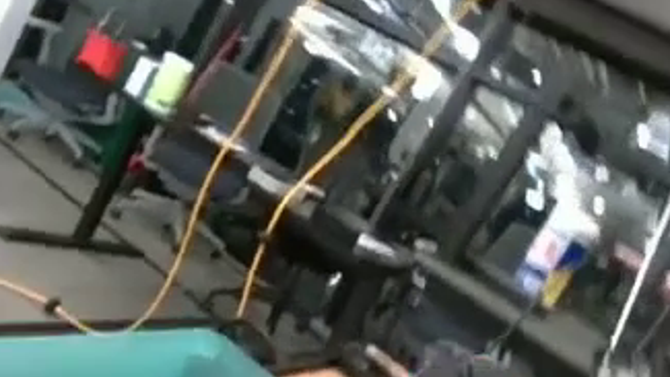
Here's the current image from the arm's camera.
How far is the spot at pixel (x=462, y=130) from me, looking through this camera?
326 cm
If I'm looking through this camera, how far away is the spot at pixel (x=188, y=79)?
230 cm
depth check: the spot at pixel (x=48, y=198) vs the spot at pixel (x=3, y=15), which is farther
the spot at pixel (x=3, y=15)
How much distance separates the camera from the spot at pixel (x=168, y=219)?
343 cm
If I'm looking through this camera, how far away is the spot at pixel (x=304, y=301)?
289 cm
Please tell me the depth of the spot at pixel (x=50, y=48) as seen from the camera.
349 cm
